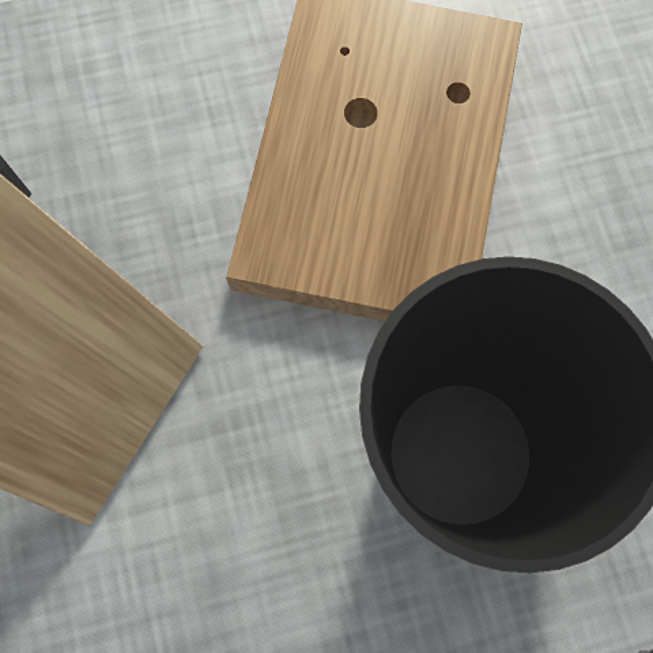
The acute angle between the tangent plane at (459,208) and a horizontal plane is 0 deg.
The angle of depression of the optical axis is 75 deg.
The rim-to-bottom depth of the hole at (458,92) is 0.7 cm.
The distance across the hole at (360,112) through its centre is 1.4 cm.
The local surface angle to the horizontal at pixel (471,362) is 83 deg.
